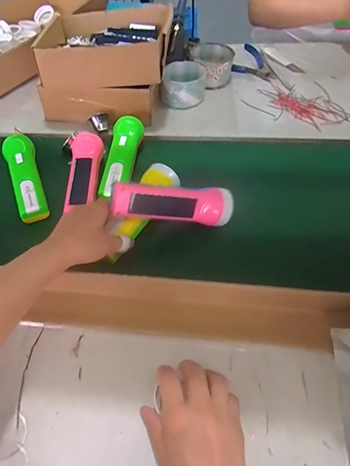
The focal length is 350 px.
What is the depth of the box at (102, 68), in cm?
65.2
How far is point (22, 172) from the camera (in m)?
0.54
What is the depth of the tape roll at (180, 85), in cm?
67.8
